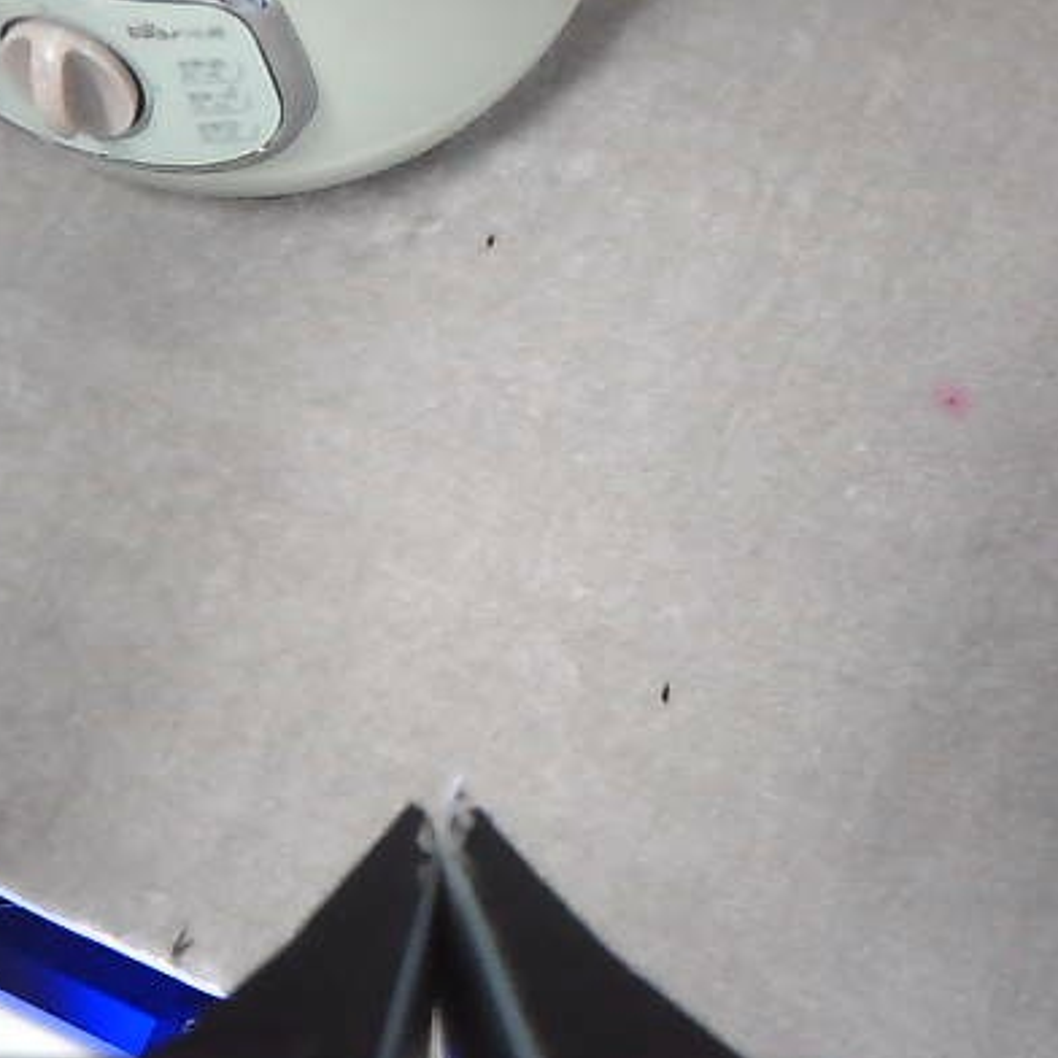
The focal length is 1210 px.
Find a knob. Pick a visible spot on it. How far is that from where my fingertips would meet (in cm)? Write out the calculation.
Where the fingertips would meet: pixel (451, 832), depth ≈ 13.4 cm
Knob: pixel (68, 74), depth ≈ 33.3 cm
Ahead = object depth - fingertip depth = 33.3 - 13.4 = 19.9 cm
Right of the fingertips ≈ -10.5 cm
Down from the fingertips ≈ -16.9 cm
Straight-line distance = sqrt(ahead^2 + right^2 + down^2) = sqrt(19.9^2 + (-10.5)^2 + (-16.9)^2) = 28.1 cm
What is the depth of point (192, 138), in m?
0.359
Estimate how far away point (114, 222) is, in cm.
42.9
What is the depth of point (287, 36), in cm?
33.1
